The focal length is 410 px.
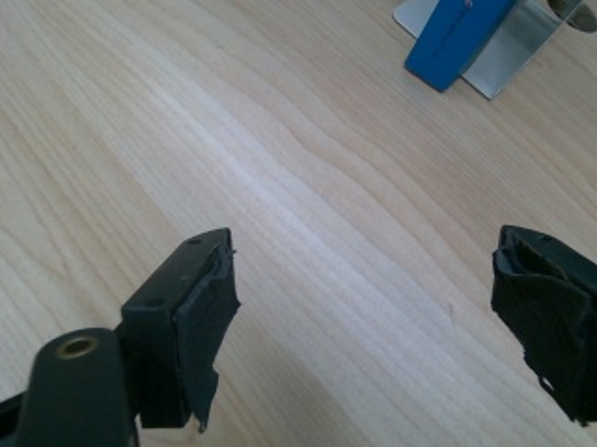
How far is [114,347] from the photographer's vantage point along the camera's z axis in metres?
0.064

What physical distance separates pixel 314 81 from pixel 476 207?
105 millimetres

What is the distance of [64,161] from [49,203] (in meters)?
0.019

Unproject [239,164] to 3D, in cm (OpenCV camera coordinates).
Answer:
(-2.5, -2.5, 17.6)

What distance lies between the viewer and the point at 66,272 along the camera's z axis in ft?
0.465

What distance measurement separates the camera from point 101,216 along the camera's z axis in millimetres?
153

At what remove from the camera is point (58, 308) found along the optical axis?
5.36 inches

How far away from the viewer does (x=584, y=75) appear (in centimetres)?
27.4

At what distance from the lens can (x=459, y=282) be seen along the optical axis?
17.4cm

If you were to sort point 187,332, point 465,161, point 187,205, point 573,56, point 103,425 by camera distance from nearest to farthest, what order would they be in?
point 103,425 → point 187,332 → point 187,205 → point 465,161 → point 573,56

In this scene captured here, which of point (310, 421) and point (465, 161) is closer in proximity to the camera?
point (310, 421)

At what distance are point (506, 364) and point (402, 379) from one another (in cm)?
4.9

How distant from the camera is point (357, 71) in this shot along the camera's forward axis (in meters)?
0.220

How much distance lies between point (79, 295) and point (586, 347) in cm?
14.2

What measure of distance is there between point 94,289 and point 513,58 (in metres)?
0.276

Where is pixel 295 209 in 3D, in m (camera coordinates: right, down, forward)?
(-0.001, -0.006, 0.172)

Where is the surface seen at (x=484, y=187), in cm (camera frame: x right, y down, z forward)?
(9.6, -1.9, 20.2)

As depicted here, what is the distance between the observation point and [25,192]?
0.151m

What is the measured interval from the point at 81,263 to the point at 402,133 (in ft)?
0.506

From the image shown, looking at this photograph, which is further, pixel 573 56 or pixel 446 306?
pixel 573 56

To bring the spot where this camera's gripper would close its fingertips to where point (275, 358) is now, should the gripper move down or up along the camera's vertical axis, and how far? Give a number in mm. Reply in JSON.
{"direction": "down", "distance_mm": 39}

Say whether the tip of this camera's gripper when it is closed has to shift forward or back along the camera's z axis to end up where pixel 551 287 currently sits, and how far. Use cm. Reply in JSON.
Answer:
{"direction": "back", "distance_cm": 3.9}

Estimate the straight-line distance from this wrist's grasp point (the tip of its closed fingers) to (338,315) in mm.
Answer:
52

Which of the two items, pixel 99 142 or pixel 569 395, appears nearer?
pixel 569 395

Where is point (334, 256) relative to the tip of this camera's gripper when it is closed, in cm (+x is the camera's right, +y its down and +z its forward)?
(-0.3, 0.5, 5.5)

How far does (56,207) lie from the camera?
0.495 ft

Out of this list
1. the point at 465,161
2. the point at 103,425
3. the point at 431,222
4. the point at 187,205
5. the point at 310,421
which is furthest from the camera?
the point at 465,161
